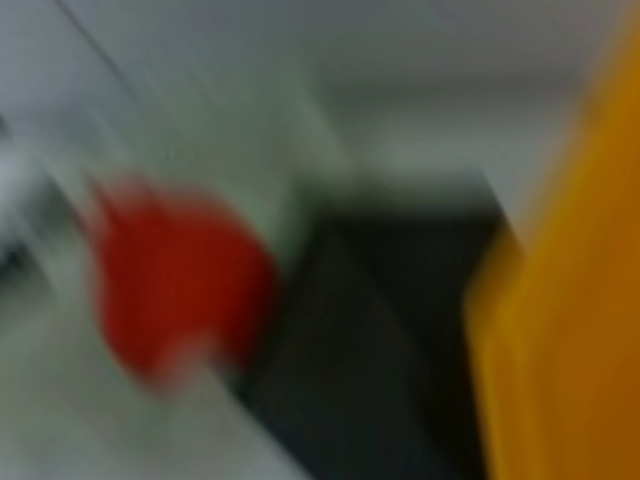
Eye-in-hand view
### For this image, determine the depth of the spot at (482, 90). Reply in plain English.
54.8 cm or so.

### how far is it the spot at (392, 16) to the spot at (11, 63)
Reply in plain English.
About 27.8 cm.

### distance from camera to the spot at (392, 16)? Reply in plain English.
52.7 cm.

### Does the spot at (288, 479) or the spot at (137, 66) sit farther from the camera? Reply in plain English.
It would be the spot at (137, 66).

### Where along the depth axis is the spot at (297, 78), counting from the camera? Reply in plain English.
The depth is 58.7 cm.

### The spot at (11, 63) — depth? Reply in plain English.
The spot at (11, 63) sits about 67.8 cm away.

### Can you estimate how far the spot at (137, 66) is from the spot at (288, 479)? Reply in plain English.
It's about 29.2 cm.

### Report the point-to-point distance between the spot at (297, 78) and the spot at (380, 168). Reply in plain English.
Approximately 7.1 cm.

